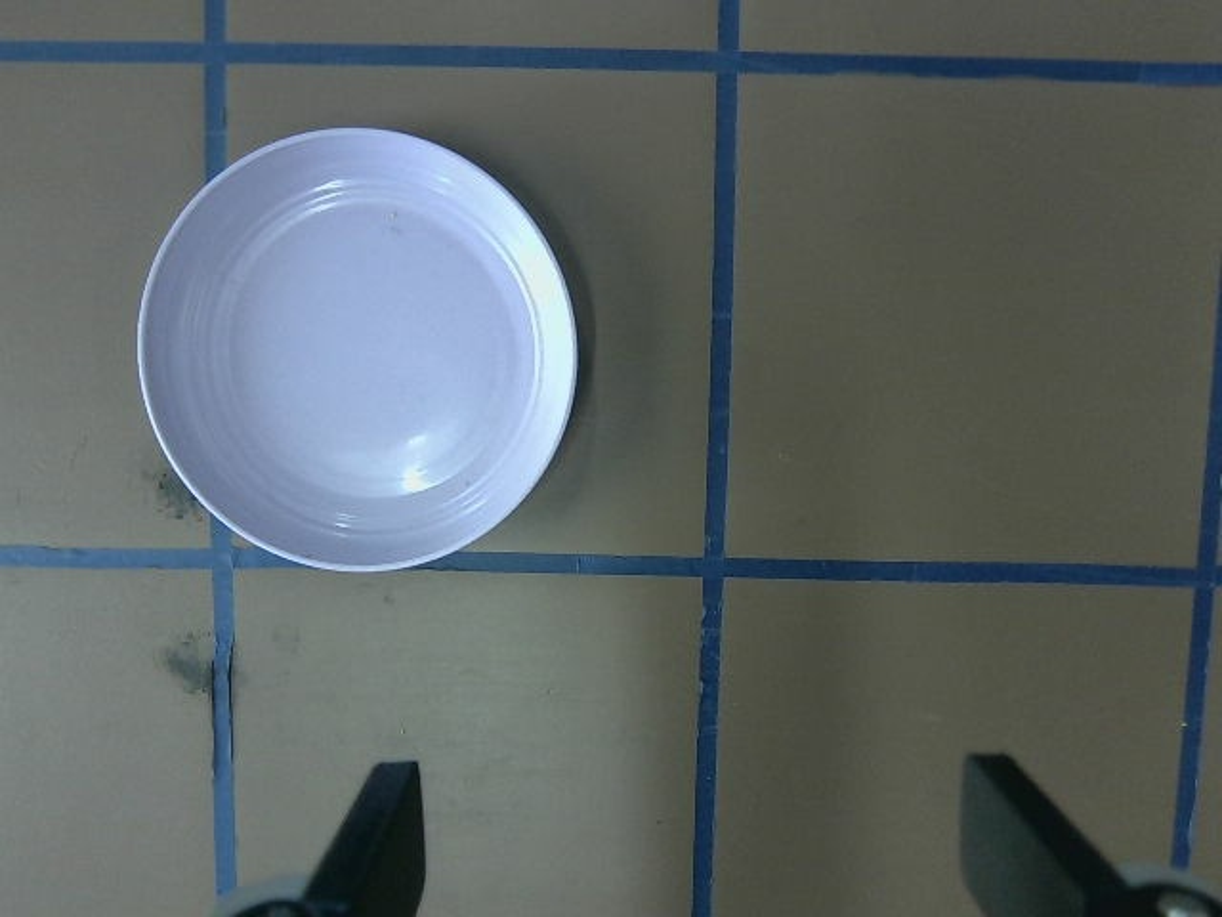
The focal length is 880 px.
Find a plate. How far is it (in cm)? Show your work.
Position in the image: (358, 339)
Endpoints: (357, 128), (357, 570)
Apparent size = 570 - 128 = 442 px
Real size ≈ 19.8 cm
Distance = focal length · real size / apparent size = 880 · 19.8 / 442 = 39.4 cm
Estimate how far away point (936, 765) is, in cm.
43.9
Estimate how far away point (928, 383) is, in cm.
42.5
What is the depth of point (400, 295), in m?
0.419
